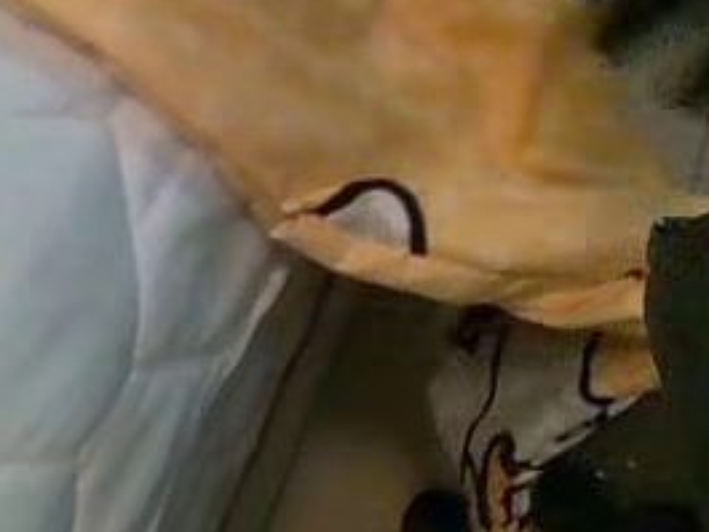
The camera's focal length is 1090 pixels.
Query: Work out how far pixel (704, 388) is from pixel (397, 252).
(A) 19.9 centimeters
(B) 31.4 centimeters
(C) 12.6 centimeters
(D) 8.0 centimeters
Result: (B) 31.4 centimeters
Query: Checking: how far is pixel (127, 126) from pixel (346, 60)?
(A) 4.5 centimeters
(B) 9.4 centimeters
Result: (B) 9.4 centimeters
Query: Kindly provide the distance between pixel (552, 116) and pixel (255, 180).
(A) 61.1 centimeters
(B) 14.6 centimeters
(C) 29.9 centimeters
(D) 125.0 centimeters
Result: (B) 14.6 centimeters
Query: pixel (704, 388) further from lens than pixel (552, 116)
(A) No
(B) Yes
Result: (A) No
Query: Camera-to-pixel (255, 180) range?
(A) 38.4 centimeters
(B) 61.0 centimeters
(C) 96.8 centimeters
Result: (A) 38.4 centimeters
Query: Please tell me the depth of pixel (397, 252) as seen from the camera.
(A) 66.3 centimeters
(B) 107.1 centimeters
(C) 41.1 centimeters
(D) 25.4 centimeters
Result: (C) 41.1 centimeters
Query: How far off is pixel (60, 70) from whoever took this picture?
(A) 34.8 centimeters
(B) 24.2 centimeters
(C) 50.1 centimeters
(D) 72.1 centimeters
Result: (A) 34.8 centimeters
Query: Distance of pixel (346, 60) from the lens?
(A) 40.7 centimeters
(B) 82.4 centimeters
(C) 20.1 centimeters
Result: (A) 40.7 centimeters
